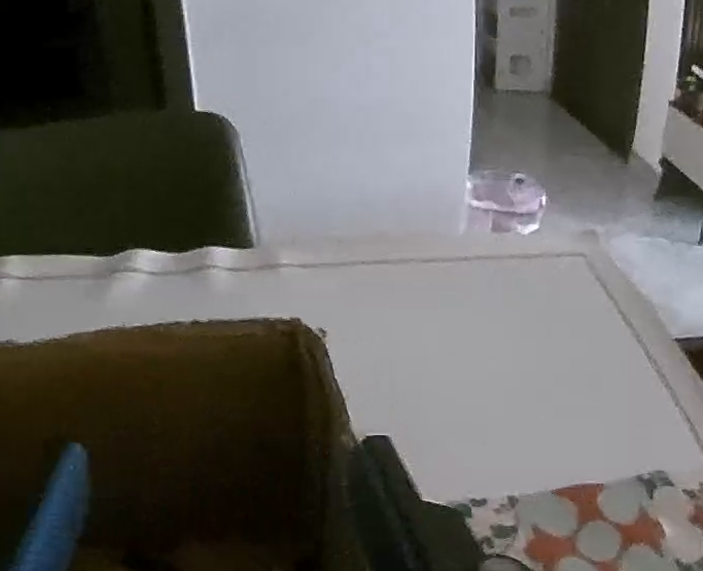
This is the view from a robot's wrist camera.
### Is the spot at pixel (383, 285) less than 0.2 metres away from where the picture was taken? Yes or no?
No

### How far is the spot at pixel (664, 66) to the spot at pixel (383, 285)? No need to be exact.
Around 2.3 metres.

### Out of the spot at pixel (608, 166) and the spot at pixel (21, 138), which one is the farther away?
The spot at pixel (608, 166) is the farther one.

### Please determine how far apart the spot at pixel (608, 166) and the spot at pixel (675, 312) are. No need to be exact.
I'd say 1.1 metres.

